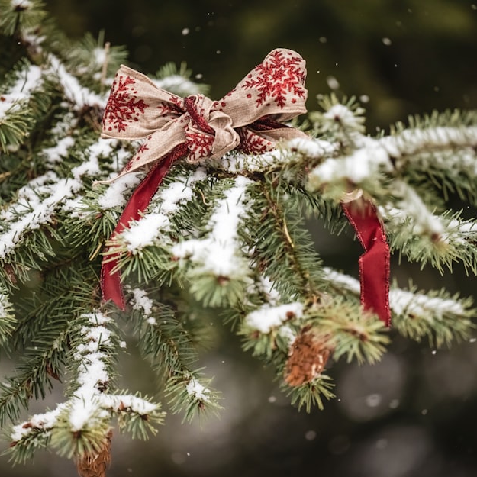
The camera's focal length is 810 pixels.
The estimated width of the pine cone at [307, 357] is 2.8 cm.
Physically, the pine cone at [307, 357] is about 4.1 cm in length.
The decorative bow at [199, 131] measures 17.4 cm across.
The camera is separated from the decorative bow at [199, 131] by 67.2 cm.
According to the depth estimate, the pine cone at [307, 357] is 57.1 cm from the camera.
